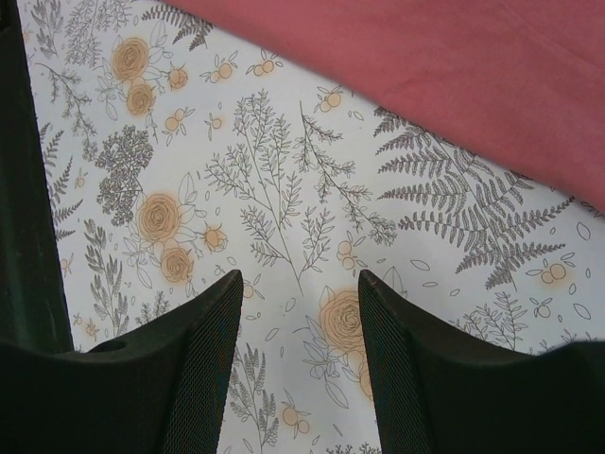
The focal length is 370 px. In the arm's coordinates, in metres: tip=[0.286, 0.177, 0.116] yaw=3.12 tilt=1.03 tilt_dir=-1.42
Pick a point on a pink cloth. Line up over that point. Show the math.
Pink cloth: at (503, 78)
Going straight down, the gripper lands at: (345, 280)
Gap right in the image: about 0.101 m
Gap up in the image: about 0.122 m
Image right, in the arm's axes = (cos(yaw), sin(yaw)) = (cos(3.12), sin(3.12)) = (-1.000, 0.022)
Image up, in the arm's axes = (-sin(yaw), cos(yaw)) = (-0.022, -1.000)
Move = gap right * image right + gap up * image up = 0.101 * (-1.000, 0.022) + 0.122 * (-0.022, -1.000) = (-0.104, -0.120) m
Target = tip + move = (0.286, 0.177) + (-0.104, -0.120) = (0.182, 0.057) m
Distance to move = sqrt((-0.104)^2 + (-0.120)^2) = 0.159 m
Already lined up (within 0.02 m)? 0.159 >= 0.02, so no
